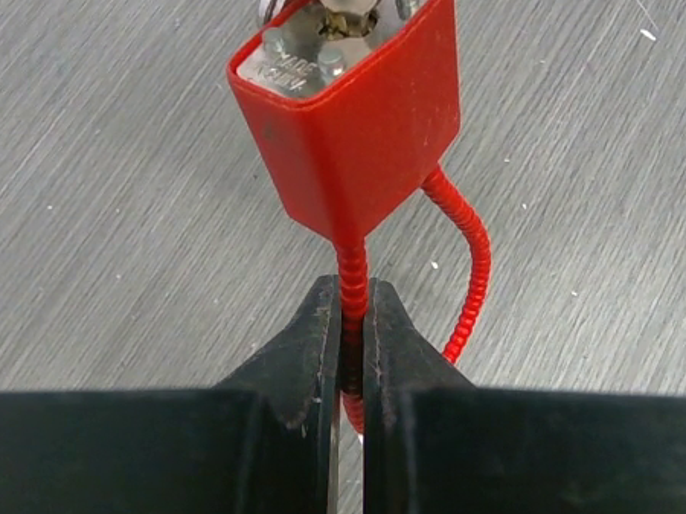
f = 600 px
What's the camera's distance to point (58, 64)? Answer in a sentence.
The depth of point (58, 64) is 31.6 cm.
What's the camera's distance to point (637, 284)? Answer in a sentence.
The depth of point (637, 284) is 25.5 cm.
What's the camera's distance to point (104, 371)? Answer in a sentence.
The depth of point (104, 371) is 27.1 cm.
What's the camera's distance to point (14, 310)? Answer in a sentence.
The depth of point (14, 310) is 28.3 cm.
What's the camera's distance to point (578, 130)? Answer in a sentence.
The depth of point (578, 130) is 27.5 cm.
What's the camera's distance to point (171, 55)? Answer in a sentence.
The depth of point (171, 55) is 31.0 cm.
